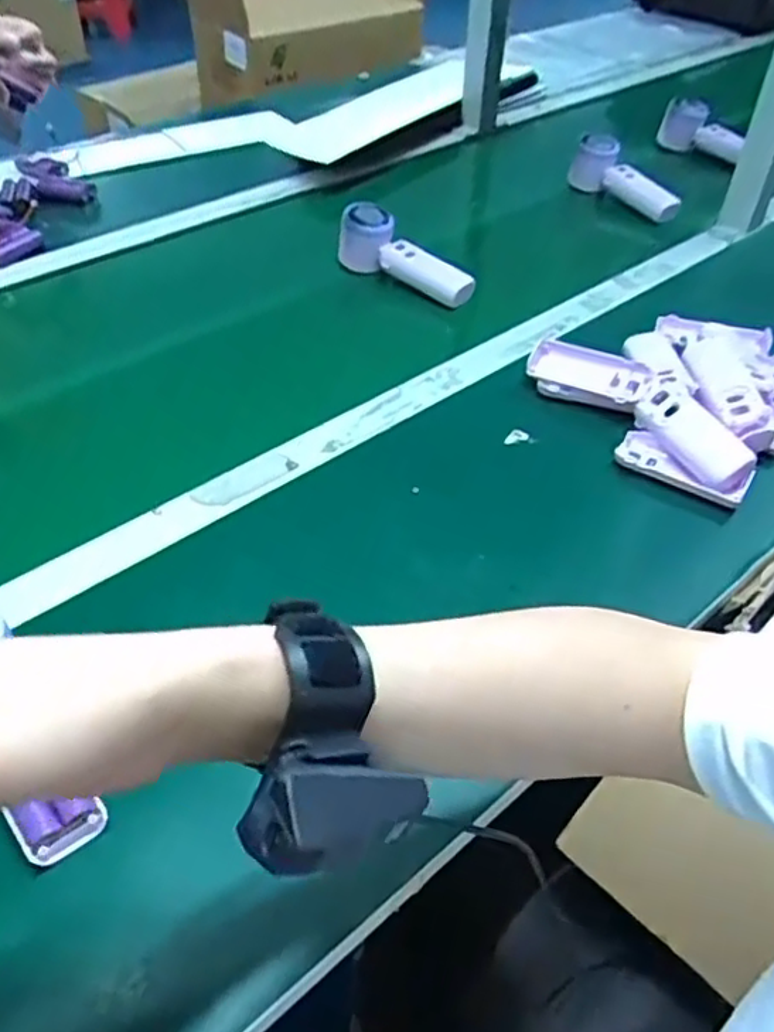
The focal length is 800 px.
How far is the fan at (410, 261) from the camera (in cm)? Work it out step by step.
Edge pixels: (339, 231), (475, 282)
Actual size ≈ 16.2 cm
Size in the image = √((475 − 339)² + (282 − 231)²) = 145 px
Depth = focal length × actual size / size in the image = 800 × 16.2 / 145 = 89.4 cm
